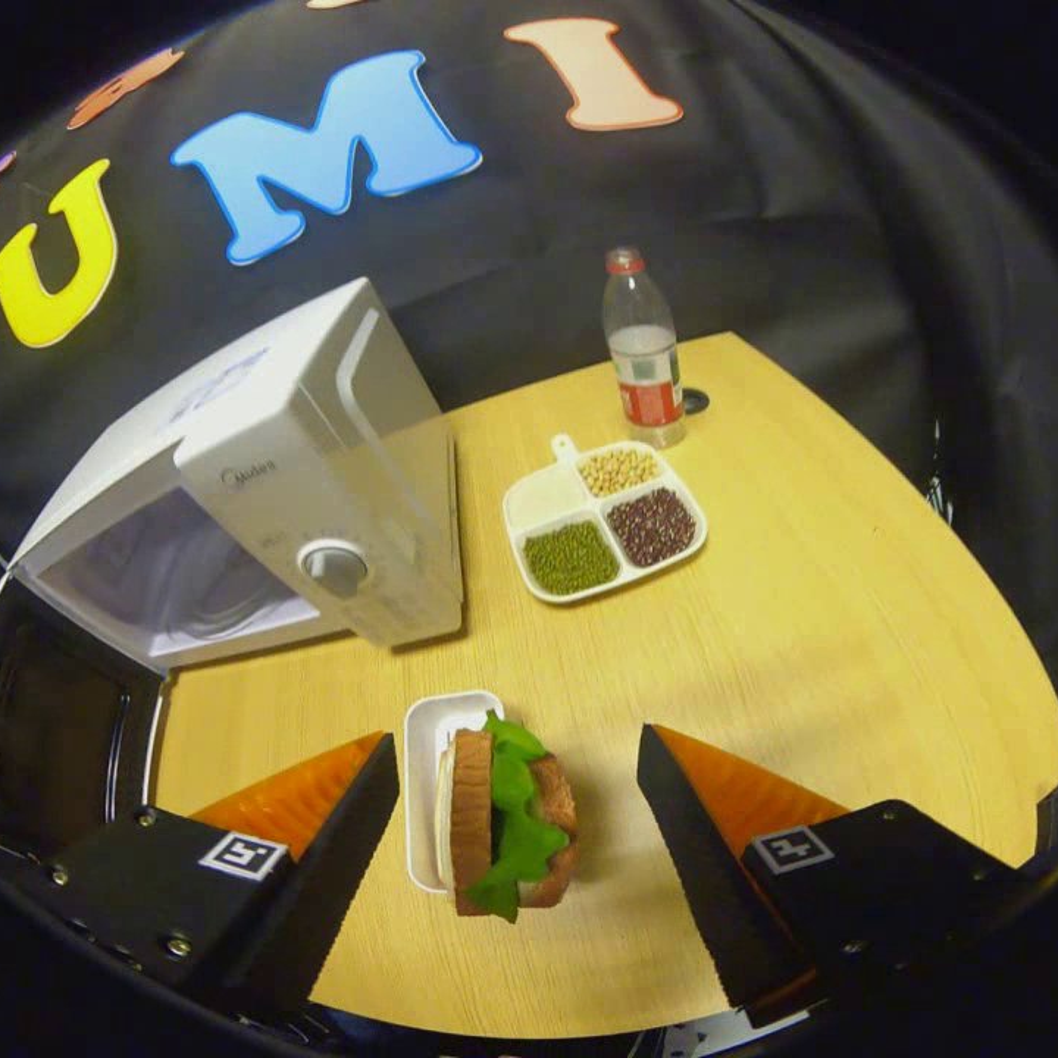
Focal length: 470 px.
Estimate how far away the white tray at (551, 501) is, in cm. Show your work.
True size ~ 16.0 cm
Opposite edges: (509, 540), (679, 478)
Size in pixels = sqrt((679 - 509)**2 + (540 - 478)**2) = 181 px
Distance from the camera = focal length * true size / size in pixels = 470 * 16.0 / 181 = 41.5 cm
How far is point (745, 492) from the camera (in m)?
0.373
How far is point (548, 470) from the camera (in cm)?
45.2
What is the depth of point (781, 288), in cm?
50.2
